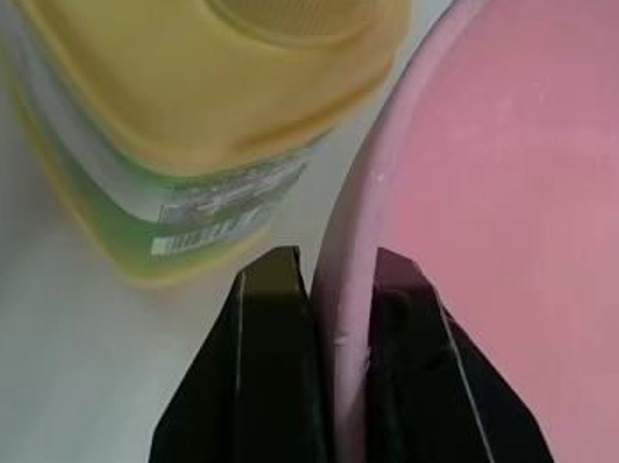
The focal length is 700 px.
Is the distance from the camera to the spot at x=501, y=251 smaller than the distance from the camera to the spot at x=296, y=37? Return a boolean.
False
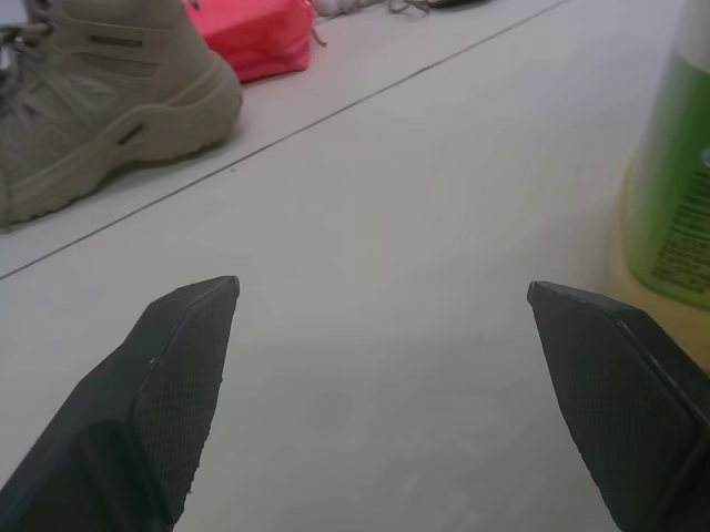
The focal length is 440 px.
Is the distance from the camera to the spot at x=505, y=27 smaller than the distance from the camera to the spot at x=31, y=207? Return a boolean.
False
